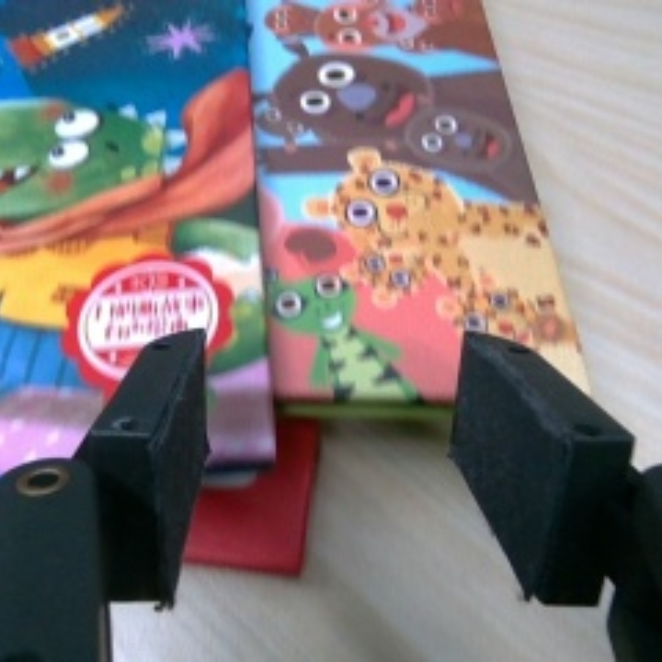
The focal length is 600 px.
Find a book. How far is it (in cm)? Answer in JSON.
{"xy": [404, 230], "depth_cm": 15.2}
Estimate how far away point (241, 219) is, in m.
0.152
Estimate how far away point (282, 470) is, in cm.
14.3
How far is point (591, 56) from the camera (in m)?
0.240
